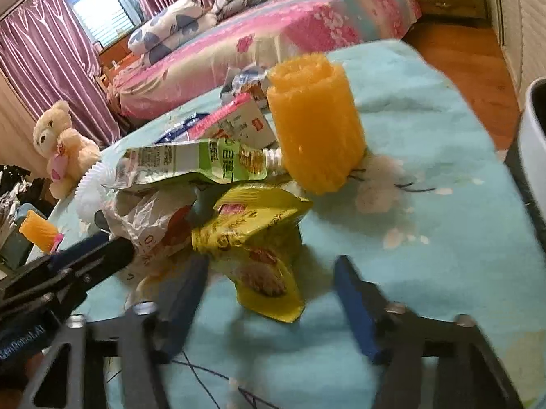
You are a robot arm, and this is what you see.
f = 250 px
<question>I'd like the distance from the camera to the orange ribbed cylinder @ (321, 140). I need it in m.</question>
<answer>Roughly 0.133 m from the viewpoint.</answer>
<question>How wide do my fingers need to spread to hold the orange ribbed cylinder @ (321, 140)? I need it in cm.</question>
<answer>5.0 cm</answer>
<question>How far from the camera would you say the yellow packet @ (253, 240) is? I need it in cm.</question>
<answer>The camera is 10.4 cm from the yellow packet @ (253, 240).</answer>
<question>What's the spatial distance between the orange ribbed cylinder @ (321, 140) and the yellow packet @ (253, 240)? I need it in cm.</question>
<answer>6.7 cm</answer>
